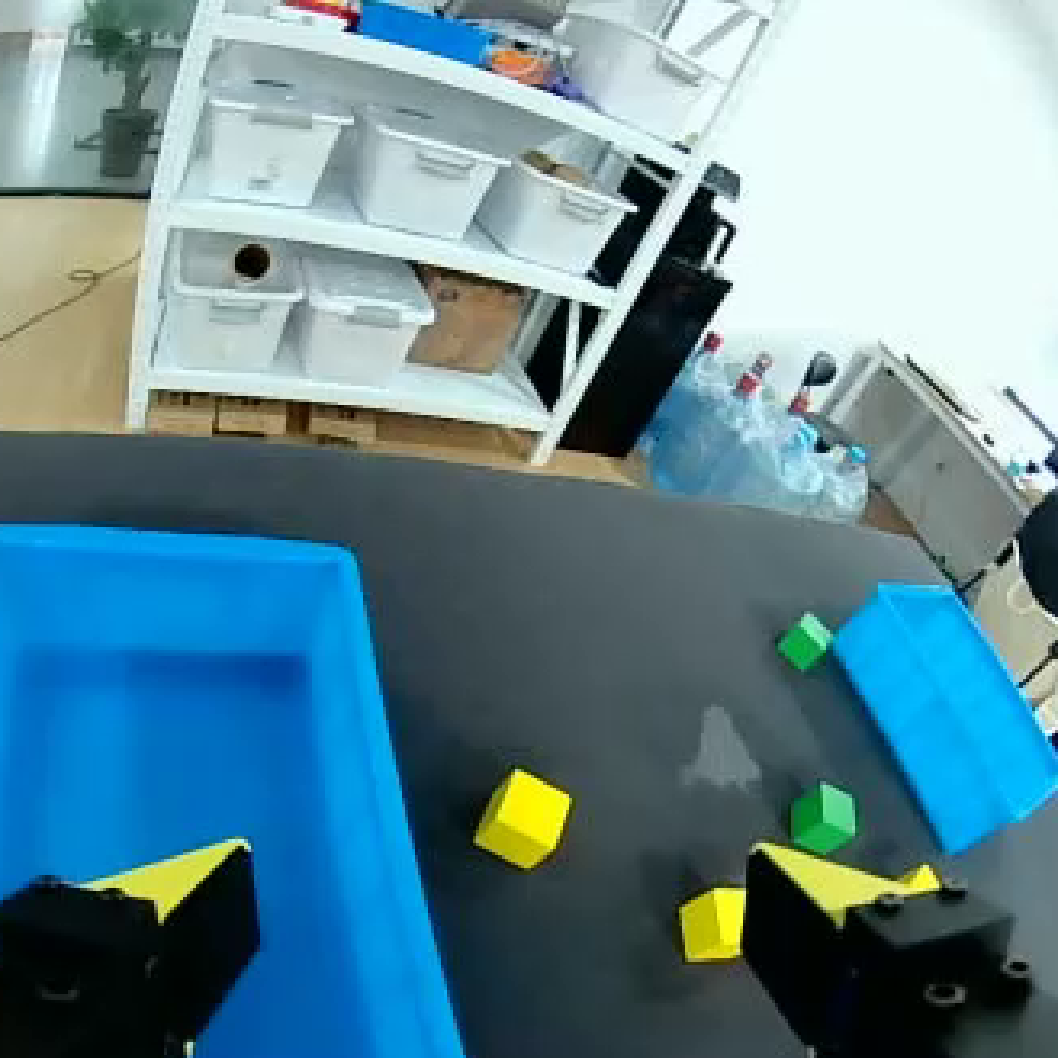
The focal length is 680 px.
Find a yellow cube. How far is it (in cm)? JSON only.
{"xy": [519, 831], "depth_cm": 28.4}
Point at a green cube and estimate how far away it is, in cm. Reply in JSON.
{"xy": [828, 818], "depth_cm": 36.1}
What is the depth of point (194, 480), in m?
0.376
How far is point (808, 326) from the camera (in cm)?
239.8
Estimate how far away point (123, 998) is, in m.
0.062
